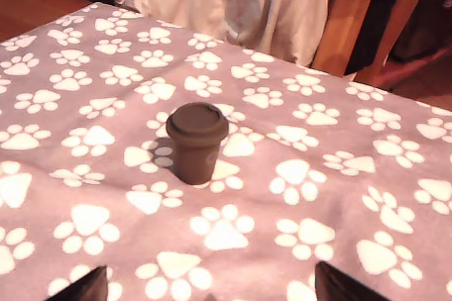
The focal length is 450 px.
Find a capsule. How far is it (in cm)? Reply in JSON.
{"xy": [197, 143], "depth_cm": 23.9}
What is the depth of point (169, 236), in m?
0.232
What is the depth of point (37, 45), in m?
0.399
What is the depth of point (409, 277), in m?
0.217
